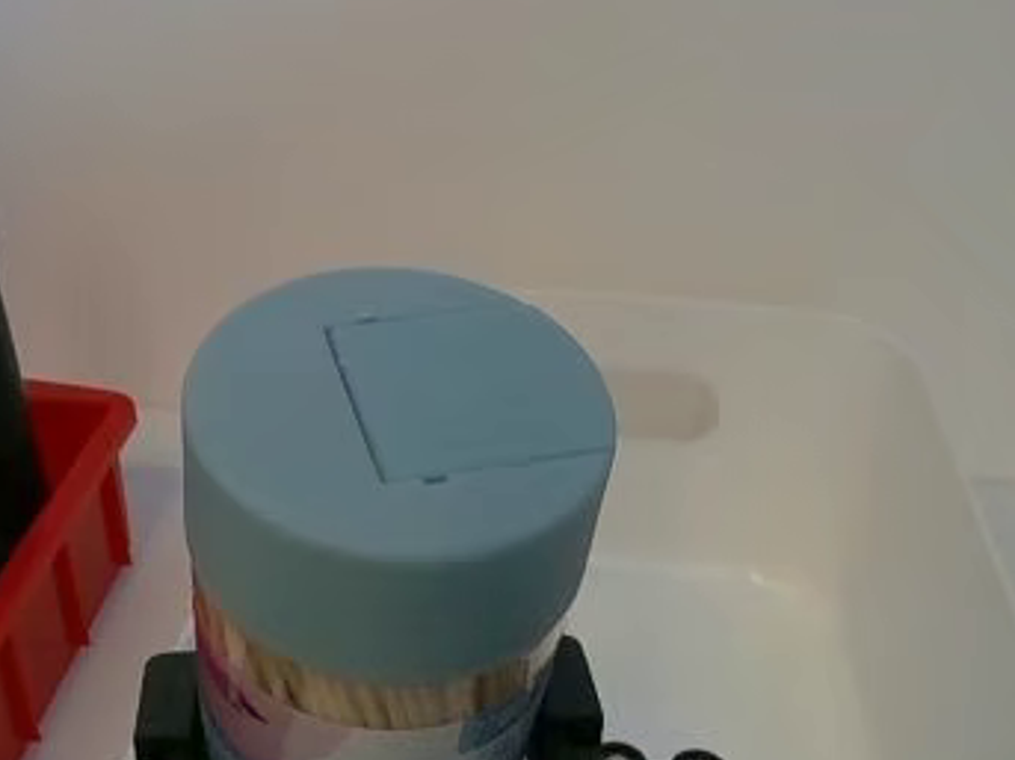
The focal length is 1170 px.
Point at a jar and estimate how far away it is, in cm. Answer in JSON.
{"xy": [398, 572], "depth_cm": 10.8}
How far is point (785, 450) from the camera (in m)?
0.43
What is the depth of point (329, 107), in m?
0.49
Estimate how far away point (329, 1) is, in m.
0.47
